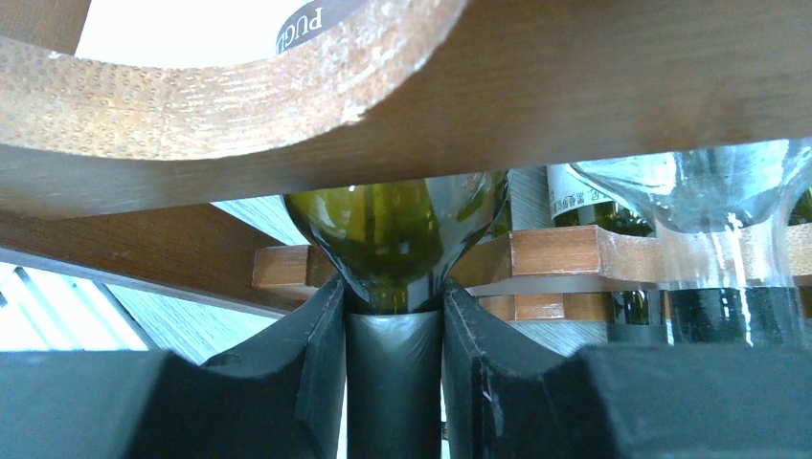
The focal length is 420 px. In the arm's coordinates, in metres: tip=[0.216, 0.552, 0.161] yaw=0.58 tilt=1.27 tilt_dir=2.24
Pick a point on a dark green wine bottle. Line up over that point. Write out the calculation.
Dark green wine bottle: pixel (393, 229)
Going straight down, the gripper lands at: (392, 284)
Offset right in the image: about 0.017 m
Offset up in the image: about -0.003 m
Image right, in the arm's axes = (cos(yaw), sin(yaw)) = (cos(0.58), sin(0.58)) = (0.836, 0.548)
Image up, in the arm's axes = (-sin(yaw), cos(yaw)) = (-0.548, 0.836)
Move = offset right * image right + offset up * image up = 0.017 * (0.836, 0.548) + (-0.003) * (-0.548, 0.836) = (0.016, 0.007) m
Goal = tip + move = (0.216, 0.552) + (0.016, 0.007) = (0.232, 0.559) m
Distance to move = sqrt(0.016^2 + 0.007^2) = 0.017 m
Lined up to begin with (within 0.02 m)? 0.017 < 0.02, so yes
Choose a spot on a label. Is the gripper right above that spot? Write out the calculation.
Label: pixel (574, 195)
Going straight down, the gripper lands at: (392, 284)
Offset right in the image: about 0.077 m
Offset up in the image: about 0.062 m
Image right, in the arm's axes = (cos(yaw), sin(yaw)) = (cos(0.58), sin(0.58)) = (0.836, 0.548)
Image up, in the arm's axes = (-sin(yaw), cos(yaw)) = (-0.548, 0.836)
Move = offset right * image right + offset up * image up = 0.077 * (0.836, 0.548) + 0.062 * (-0.548, 0.836) = (0.030, 0.094) m
Goal = tip + move = (0.216, 0.552) + (0.030, 0.094) = (0.246, 0.646) m
Distance to move = sqrt(0.030^2 + 0.094^2) = 0.099 m
Lined up (within 0.02 m)? 0.099 >= 0.02, so no
